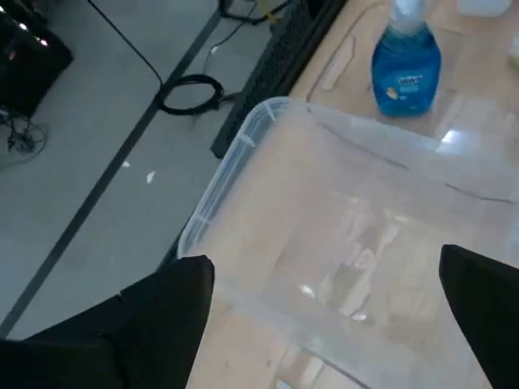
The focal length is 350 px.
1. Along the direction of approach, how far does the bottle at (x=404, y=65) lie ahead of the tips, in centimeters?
roughly 29.9cm
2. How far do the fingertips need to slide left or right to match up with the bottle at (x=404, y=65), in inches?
right: 4.3in
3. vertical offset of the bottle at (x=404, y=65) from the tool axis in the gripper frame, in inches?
up: 2.4in
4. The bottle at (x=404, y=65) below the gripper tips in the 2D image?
no
